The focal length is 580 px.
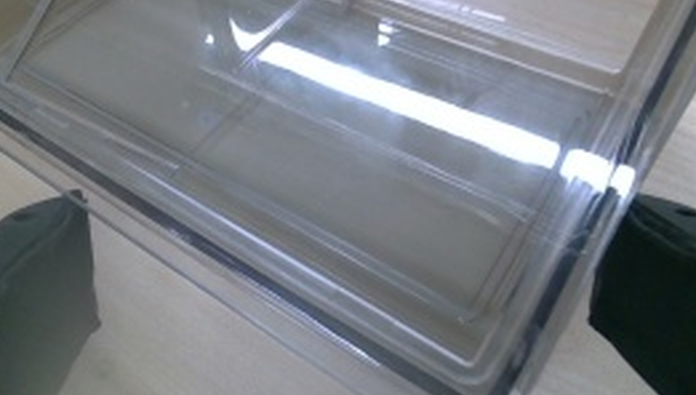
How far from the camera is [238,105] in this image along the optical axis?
0.785 ft

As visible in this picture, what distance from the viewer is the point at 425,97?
0.783 feet

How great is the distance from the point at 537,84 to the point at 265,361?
0.153 metres

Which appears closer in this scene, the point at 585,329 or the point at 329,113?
the point at 585,329

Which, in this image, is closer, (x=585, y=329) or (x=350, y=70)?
(x=585, y=329)

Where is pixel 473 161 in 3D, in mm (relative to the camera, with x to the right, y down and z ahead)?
(46, -13, 219)

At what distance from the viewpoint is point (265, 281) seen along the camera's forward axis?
0.103m

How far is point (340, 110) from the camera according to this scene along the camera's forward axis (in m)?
0.236

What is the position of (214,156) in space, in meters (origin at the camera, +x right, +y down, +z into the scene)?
(-0.053, -0.016, 0.224)

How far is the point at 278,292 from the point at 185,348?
9.3 cm

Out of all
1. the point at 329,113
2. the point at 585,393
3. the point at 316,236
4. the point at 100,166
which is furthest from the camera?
the point at 329,113

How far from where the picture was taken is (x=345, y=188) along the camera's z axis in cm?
21.4

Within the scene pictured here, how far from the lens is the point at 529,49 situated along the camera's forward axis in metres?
0.251

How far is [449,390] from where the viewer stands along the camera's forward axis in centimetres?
9.0

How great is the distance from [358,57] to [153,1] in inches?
4.45

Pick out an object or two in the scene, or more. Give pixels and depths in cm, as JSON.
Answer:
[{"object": "drawer", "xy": [473, 388], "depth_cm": 8.7}]

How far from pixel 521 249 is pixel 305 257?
7.1cm

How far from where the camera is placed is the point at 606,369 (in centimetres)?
17.6
